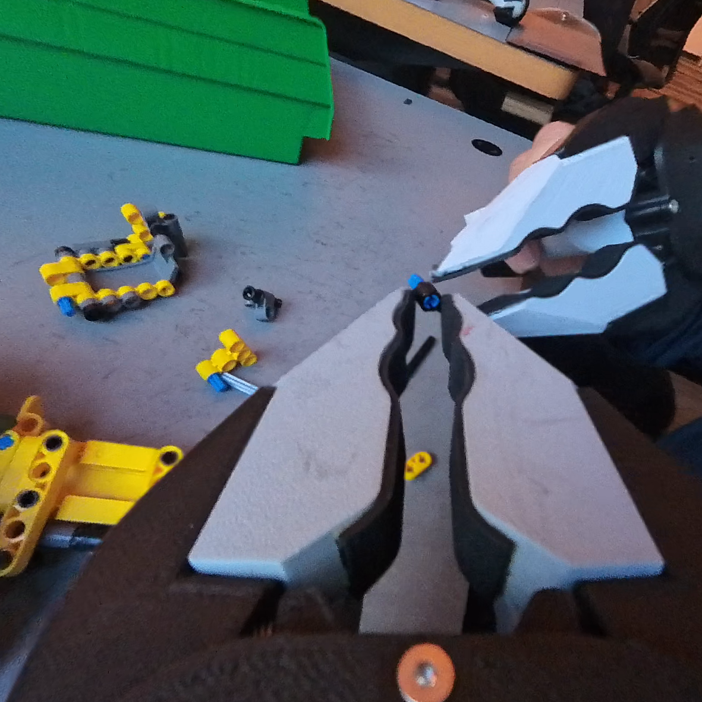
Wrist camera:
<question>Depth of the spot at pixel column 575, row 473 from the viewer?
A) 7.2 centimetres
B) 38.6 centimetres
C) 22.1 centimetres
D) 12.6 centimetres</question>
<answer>A</answer>
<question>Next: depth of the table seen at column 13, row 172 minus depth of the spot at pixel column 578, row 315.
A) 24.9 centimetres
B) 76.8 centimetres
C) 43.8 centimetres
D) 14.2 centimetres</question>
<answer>D</answer>
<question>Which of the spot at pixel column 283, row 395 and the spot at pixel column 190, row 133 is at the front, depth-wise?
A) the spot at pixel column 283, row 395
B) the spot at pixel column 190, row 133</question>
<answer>A</answer>
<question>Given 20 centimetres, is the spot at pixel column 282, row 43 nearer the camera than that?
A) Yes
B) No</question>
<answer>B</answer>
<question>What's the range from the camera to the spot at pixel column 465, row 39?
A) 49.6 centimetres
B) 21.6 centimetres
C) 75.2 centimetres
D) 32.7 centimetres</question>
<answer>A</answer>
